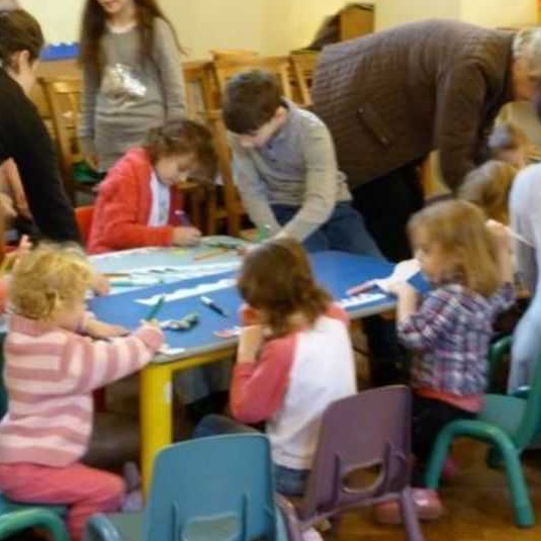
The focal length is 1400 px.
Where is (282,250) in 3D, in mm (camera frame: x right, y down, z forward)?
(27, -45, 3108)

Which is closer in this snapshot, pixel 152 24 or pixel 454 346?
pixel 454 346

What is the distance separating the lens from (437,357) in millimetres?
3489

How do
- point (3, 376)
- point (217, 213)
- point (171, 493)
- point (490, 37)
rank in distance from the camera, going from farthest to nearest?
point (217, 213)
point (490, 37)
point (3, 376)
point (171, 493)

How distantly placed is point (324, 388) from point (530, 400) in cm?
67

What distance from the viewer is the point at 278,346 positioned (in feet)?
10.1

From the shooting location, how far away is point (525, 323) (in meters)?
3.80

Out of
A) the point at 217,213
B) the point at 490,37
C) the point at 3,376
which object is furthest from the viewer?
the point at 217,213

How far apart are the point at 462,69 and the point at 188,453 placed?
66.2 inches

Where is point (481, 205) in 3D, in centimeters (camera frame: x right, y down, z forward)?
(60, -18, 396)

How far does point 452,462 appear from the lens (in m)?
3.88

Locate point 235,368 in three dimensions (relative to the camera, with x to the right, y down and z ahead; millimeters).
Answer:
(-80, 223, 3195)

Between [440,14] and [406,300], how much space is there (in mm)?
3158

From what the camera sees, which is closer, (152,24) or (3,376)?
(3,376)

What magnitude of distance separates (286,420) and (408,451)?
31cm

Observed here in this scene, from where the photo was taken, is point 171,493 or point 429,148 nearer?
point 171,493

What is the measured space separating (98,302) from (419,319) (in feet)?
2.62

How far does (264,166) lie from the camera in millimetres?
4137

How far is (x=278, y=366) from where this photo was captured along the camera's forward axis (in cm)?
306

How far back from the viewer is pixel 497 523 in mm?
3536

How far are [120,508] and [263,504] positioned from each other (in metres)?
0.37

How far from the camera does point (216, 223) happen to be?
5.68m

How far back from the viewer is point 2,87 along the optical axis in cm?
326
